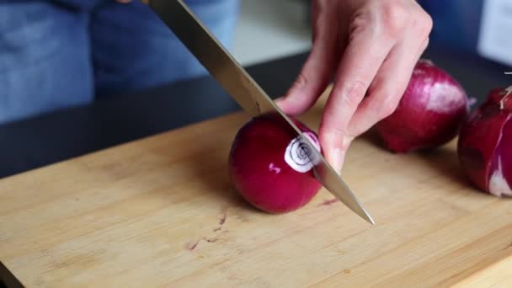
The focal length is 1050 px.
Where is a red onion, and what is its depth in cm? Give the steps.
Position in the image: (489, 144)
Endpoints: (486, 191), (493, 89)
Apparent size = sqrt((493 - 486)^2 + (191 - 89)^2) = 102 px
Actual size ≈ 7.3 cm
Depth = focal length * actual size / apparent size = 1050 * 7.3 / 102 = 75.1 cm
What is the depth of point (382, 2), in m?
0.744
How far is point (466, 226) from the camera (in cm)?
73.5
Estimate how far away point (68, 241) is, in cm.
70.7
